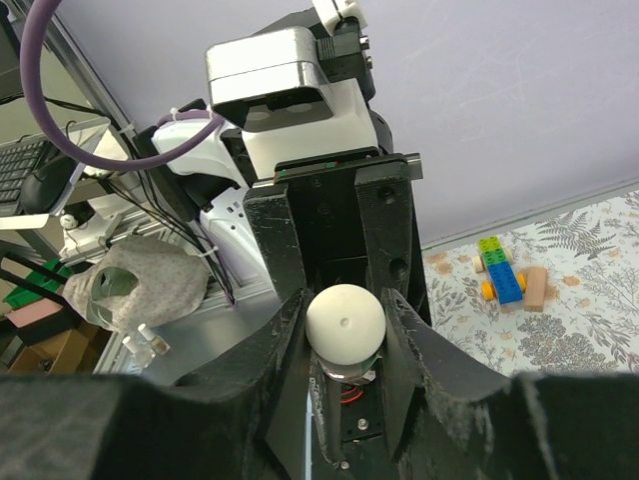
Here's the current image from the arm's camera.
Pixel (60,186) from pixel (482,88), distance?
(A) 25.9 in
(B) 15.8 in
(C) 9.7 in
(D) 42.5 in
A

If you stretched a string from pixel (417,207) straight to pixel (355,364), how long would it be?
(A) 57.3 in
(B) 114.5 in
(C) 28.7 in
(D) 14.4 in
C

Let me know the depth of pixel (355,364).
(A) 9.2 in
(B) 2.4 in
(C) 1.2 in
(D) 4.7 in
D

